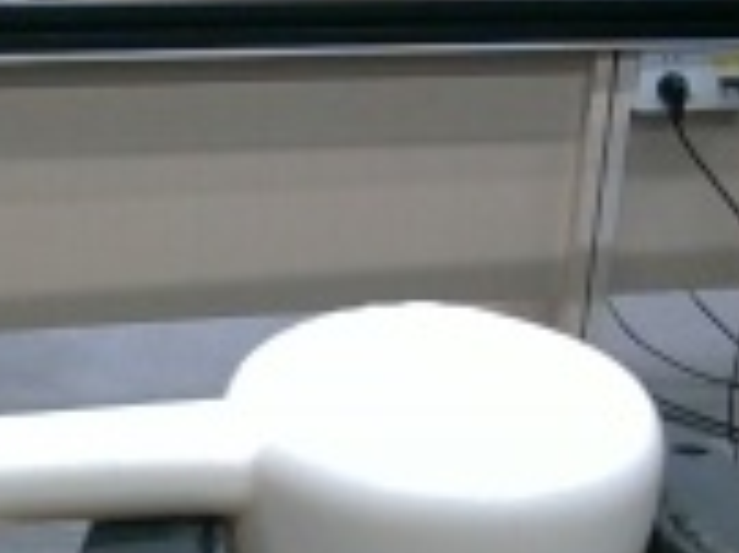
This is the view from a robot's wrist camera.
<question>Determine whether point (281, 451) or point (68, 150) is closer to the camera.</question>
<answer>point (281, 451)</answer>
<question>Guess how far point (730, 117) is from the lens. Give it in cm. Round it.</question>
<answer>161</answer>
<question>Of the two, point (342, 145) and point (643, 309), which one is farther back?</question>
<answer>point (643, 309)</answer>
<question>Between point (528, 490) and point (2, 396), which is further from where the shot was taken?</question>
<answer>point (2, 396)</answer>
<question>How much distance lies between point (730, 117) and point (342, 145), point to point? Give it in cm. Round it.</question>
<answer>51</answer>
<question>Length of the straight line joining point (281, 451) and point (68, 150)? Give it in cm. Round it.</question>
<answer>141</answer>
